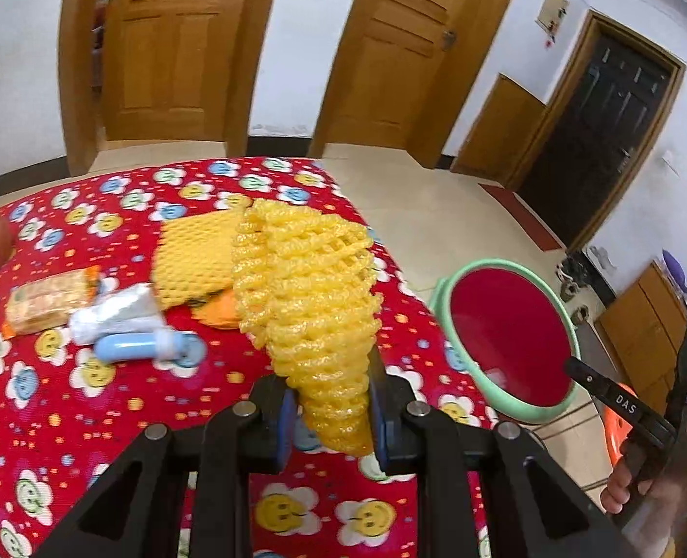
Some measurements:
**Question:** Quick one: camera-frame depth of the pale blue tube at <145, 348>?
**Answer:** Roughly 158 millimeters

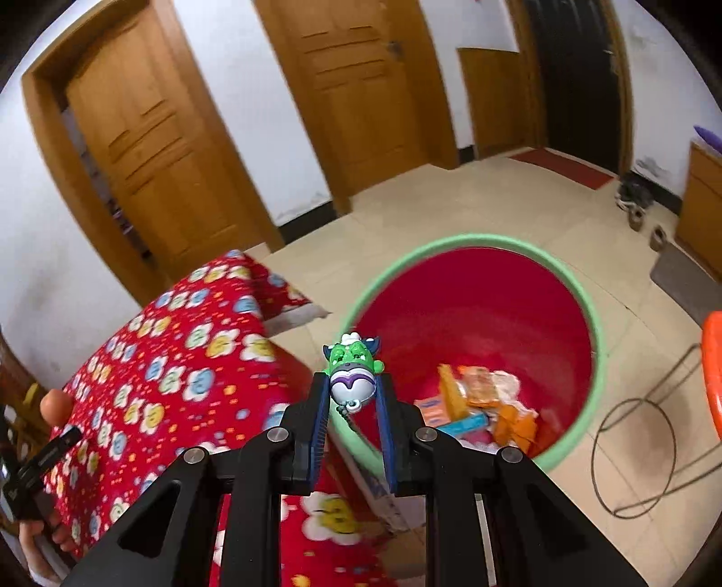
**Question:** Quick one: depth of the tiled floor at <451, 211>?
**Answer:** Roughly 1328 millimeters

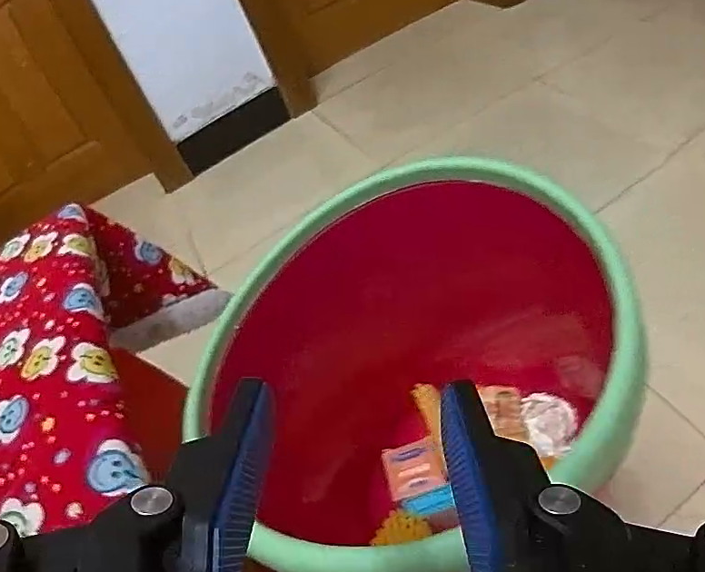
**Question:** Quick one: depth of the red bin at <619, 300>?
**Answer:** Roughly 225 millimeters

